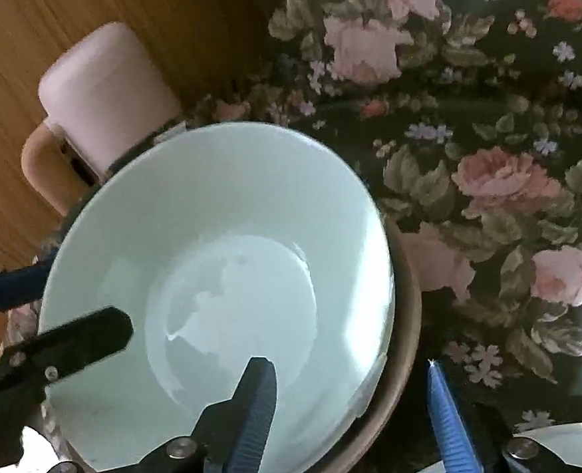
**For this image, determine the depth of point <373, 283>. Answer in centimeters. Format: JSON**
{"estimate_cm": 12.5}

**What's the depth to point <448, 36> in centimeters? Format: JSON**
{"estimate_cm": 19.9}

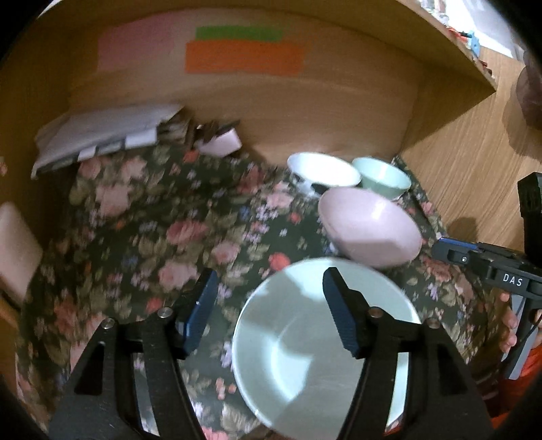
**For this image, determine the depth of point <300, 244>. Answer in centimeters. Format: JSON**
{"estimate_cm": 28.4}

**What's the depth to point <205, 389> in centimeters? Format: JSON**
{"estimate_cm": 13.0}

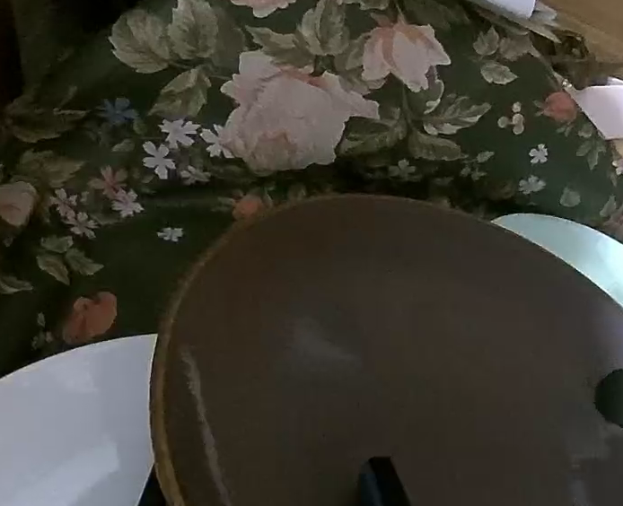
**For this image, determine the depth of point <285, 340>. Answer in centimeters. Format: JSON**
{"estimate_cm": 14.4}

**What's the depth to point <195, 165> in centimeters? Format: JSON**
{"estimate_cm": 22.4}

